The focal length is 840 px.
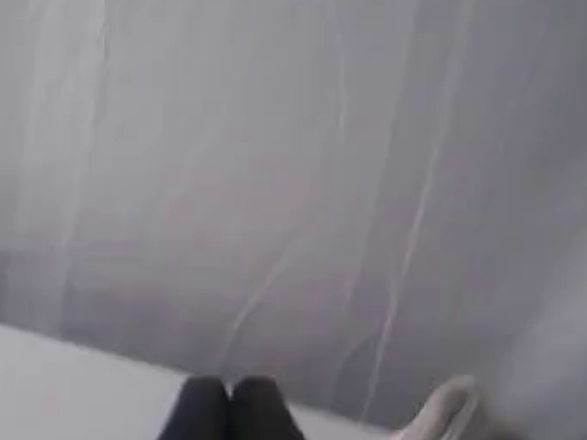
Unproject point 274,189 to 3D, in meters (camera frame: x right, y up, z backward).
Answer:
(-0.017, 0.028, -0.775)

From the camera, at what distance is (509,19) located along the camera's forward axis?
72.5cm

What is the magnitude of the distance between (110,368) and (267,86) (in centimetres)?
28.4

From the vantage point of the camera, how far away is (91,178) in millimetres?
789

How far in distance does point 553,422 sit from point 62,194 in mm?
501

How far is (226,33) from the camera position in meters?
0.749

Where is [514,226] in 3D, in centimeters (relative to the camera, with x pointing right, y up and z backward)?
(19.2, -0.6, -76.0)

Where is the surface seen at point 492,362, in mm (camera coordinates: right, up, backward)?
(179, -129, -787)

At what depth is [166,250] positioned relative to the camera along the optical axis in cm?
79.7

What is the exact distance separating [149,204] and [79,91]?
0.124 m

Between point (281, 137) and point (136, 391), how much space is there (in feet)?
0.855

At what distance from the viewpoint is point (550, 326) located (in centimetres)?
77.5

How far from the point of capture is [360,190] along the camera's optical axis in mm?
768

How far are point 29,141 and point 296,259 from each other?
278 millimetres

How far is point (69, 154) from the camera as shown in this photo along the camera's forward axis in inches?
30.95

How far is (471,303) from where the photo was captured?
778 mm

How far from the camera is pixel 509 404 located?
2.605ft

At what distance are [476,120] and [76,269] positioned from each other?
0.399m
